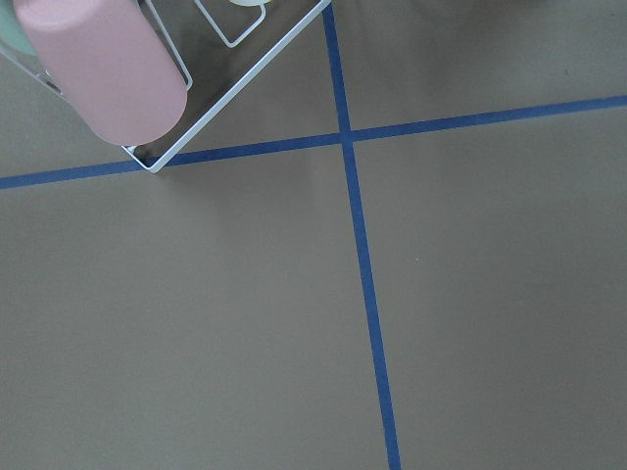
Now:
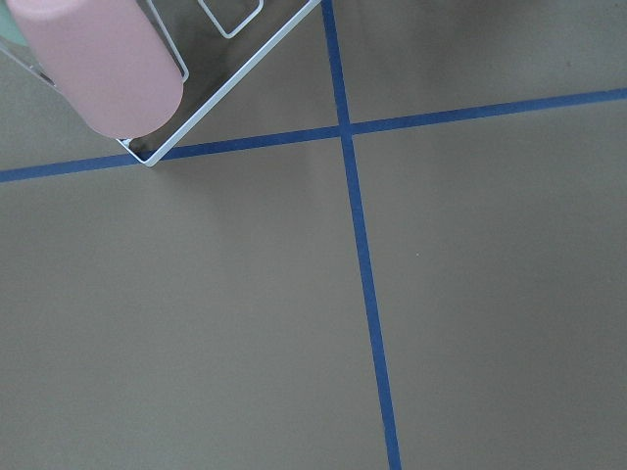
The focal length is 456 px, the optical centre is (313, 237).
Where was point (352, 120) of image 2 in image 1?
[352, 128]
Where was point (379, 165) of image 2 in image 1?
[379, 172]
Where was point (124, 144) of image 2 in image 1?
[129, 151]
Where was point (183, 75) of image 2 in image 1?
[187, 84]
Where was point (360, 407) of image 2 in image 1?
[360, 411]
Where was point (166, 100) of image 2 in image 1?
[170, 108]
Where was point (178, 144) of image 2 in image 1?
[182, 151]
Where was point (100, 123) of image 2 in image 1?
[105, 131]
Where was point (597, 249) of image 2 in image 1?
[595, 254]
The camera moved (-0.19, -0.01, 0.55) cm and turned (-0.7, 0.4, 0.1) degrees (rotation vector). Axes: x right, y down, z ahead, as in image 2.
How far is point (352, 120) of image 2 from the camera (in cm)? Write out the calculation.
Match in image 1: (352, 128)
Lens distortion: small
Without the rotation = (352, 128) rotated by (0.7, -0.4, -0.1) degrees = (349, 122)
Disparity in x = 349 - 352 = -3 px, too small to triangulate
Depth by eye ≈ 39.8 cm
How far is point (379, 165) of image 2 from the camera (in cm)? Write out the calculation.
Match in image 1: (379, 172)
Lens distortion: small
Without the rotation = (379, 172) rotated by (0.7, -0.4, -0.1) degrees = (376, 166)
Disparity in x = 376 - 379 = -3 px, too small to triangulate
Depth by eye ≈ 39.6 cm
